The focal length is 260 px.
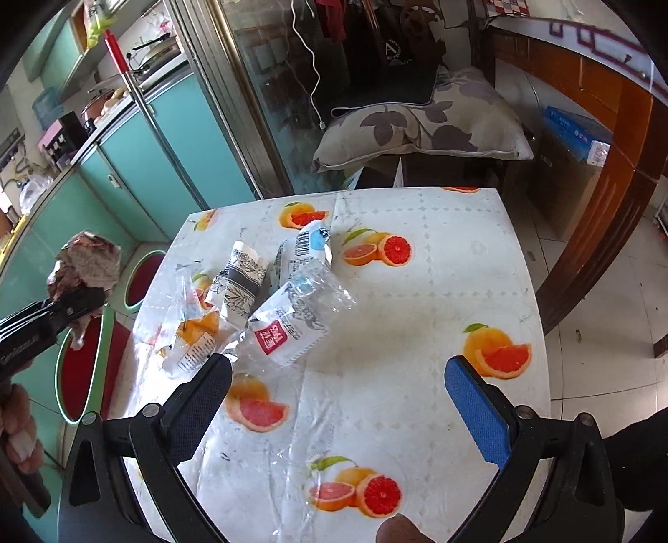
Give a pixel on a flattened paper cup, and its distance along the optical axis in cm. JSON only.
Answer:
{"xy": [240, 284], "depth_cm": 25.9}

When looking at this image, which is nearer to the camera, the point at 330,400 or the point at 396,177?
the point at 330,400

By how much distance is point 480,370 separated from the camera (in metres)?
0.192

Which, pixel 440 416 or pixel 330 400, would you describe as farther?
pixel 330 400

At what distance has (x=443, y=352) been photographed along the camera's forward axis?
8.34 inches

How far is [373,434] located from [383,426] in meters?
0.011

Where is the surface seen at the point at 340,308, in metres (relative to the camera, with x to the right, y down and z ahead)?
(0.005, 0.022, 0.211)

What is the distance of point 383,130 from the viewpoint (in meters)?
0.471

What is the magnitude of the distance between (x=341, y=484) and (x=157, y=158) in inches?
41.12

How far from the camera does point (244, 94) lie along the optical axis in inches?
11.39

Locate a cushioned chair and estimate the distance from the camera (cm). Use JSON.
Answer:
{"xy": [417, 121], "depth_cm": 44.9}

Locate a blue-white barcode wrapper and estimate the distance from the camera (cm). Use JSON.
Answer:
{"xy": [304, 247], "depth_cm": 28.0}

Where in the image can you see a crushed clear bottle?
(292, 326)

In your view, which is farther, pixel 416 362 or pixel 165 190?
pixel 165 190

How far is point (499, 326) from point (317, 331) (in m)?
0.173

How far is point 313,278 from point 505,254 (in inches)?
8.66

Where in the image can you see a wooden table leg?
(592, 233)

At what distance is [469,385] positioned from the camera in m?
0.082

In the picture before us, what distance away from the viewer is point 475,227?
0.911 ft

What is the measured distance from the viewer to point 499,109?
376 millimetres

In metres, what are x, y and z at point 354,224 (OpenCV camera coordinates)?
(0.025, -0.072, 0.320)

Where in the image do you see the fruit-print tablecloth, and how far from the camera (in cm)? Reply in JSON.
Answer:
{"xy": [417, 292], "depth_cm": 25.1}

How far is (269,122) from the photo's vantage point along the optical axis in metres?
0.371
